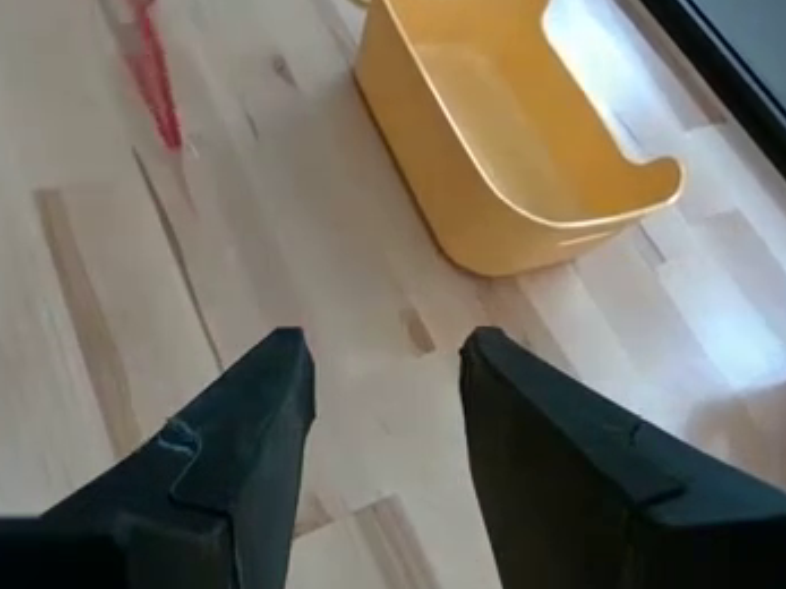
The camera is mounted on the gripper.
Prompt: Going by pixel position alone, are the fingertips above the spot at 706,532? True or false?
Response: True

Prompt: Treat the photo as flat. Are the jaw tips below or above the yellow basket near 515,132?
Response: Below

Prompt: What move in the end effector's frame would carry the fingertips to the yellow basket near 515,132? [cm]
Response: Right by 8.5 centimeters; down by 2.7 centimeters; forward by 27.7 centimeters

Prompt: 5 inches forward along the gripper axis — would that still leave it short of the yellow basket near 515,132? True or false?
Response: True

